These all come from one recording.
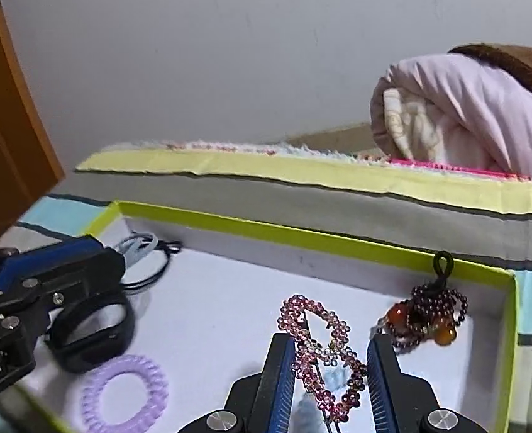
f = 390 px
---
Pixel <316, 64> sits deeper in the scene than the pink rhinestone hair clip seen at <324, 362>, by 104 centimetres.
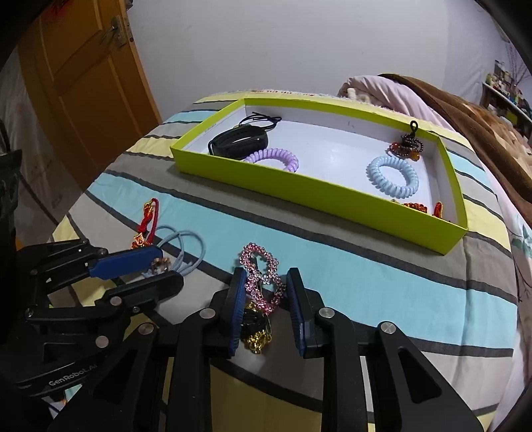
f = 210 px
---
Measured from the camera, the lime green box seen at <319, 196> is 14 centimetres away.
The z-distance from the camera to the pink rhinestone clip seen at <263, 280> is 13 centimetres.
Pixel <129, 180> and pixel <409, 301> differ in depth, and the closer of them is pixel <409, 301>.
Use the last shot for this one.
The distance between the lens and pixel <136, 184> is 22 centimetres.
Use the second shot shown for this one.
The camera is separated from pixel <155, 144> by 28 centimetres.
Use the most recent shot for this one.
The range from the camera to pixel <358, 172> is 18 centimetres.
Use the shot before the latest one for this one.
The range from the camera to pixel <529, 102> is 37 centimetres.
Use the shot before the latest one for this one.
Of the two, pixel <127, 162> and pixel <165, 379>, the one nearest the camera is pixel <165, 379>.
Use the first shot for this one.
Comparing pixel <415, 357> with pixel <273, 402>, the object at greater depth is pixel <415, 357>.
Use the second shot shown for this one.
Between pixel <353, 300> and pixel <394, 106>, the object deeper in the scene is pixel <394, 106>.
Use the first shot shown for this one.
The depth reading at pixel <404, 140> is 52 centimetres.
